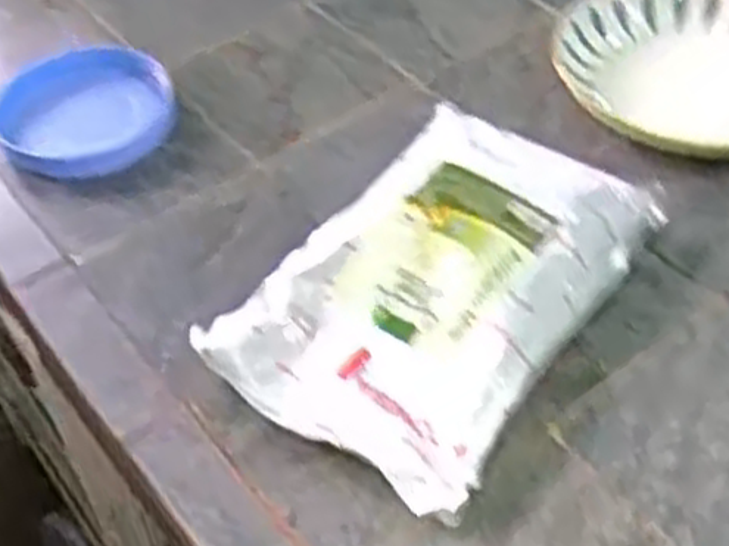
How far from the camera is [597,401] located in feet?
1.938

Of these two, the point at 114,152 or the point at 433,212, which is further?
the point at 114,152

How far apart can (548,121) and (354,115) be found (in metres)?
0.167

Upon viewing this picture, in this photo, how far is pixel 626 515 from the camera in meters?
0.540

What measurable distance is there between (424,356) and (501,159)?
172 millimetres

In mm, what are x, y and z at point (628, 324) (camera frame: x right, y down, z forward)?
(161, 31, 624)

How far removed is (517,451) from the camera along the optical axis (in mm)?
573

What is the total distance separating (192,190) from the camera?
0.742m

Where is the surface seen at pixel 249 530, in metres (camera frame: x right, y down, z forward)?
(-0.060, 0.136, 0.547)

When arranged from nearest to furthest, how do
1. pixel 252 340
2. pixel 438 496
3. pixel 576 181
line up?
pixel 438 496, pixel 252 340, pixel 576 181

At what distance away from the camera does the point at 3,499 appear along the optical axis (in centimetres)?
171.3

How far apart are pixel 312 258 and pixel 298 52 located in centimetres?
26.8

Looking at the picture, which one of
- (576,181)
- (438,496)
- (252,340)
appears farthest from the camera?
(576,181)

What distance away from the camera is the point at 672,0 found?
32.61 inches

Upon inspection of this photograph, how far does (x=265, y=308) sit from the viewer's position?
2.040ft

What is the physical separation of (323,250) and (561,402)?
178 mm

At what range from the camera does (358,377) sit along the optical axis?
588 mm

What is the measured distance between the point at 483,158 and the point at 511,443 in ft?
0.645

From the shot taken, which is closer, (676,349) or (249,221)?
(676,349)

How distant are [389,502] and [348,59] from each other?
0.419 metres

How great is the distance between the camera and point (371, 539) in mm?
546

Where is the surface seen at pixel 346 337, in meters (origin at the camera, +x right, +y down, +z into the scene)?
(-0.010, 0.038, 0.610)

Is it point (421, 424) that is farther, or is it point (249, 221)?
point (249, 221)
